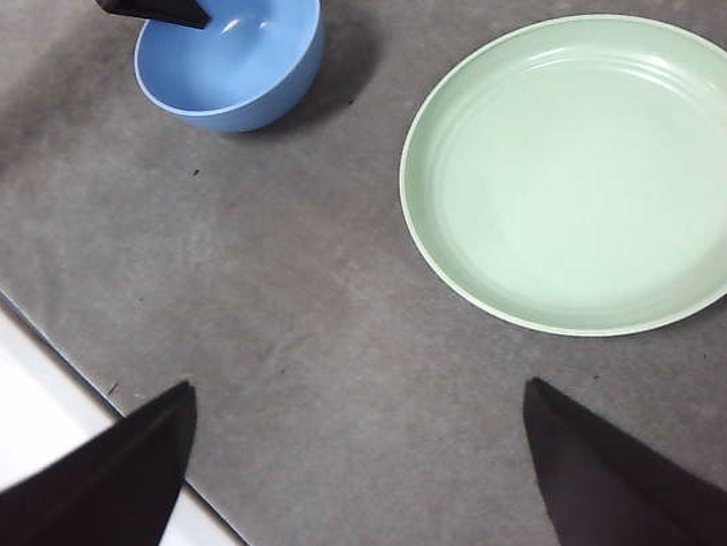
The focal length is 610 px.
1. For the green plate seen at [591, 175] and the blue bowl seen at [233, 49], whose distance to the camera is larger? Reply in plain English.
As for the green plate seen at [591, 175] and the blue bowl seen at [233, 49], the farther away is the blue bowl.
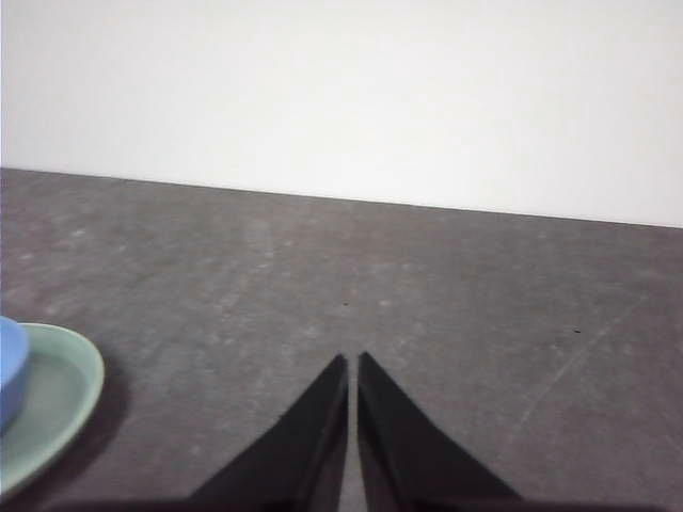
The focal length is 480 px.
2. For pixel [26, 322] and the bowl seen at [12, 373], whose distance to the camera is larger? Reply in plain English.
As for pixel [26, 322] and the bowl seen at [12, 373], the farther away is pixel [26, 322].
